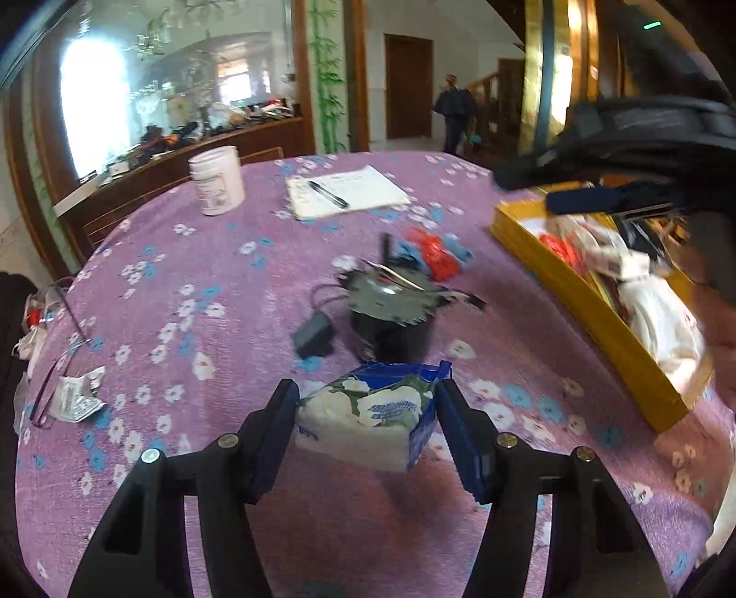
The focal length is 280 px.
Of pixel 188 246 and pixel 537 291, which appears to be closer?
pixel 537 291

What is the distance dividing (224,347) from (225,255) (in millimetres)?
161

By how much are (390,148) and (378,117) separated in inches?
34.02

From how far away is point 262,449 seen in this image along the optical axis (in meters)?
0.07

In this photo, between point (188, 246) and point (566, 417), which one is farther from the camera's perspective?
point (188, 246)

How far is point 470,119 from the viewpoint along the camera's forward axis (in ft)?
8.34

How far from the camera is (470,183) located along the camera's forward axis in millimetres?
492

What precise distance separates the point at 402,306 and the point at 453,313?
8.7 centimetres

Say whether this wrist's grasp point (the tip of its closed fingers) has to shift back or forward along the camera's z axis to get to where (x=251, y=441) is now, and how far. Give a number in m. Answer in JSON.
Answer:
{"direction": "back", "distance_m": 0.057}

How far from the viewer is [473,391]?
0.594ft

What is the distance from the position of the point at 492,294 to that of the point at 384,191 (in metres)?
0.27

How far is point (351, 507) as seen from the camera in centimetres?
12.9

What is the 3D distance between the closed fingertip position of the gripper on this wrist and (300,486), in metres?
0.08

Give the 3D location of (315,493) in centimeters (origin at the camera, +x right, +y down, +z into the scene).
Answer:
(-3.0, 10.4, 13.5)

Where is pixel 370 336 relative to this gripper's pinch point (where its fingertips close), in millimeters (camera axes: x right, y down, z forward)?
(2, -19, 41)

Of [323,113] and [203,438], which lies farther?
[323,113]

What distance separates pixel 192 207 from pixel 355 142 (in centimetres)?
100.0

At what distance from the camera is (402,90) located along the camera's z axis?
377.5 cm

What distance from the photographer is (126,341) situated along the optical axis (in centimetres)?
21.8

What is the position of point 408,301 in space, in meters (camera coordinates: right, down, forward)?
(0.025, -0.006, 0.171)

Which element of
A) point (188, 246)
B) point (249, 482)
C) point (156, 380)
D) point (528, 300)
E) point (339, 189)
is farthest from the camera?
point (339, 189)

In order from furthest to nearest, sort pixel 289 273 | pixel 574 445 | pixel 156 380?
pixel 289 273
pixel 156 380
pixel 574 445

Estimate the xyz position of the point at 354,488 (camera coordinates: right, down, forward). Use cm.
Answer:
(-0.7, 10.1, 13.7)

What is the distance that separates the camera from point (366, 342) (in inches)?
6.99

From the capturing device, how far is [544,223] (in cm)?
34.2

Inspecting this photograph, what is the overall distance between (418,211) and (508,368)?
27.3cm

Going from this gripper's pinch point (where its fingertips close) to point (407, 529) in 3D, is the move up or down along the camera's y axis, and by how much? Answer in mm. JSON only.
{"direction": "down", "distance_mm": 83}
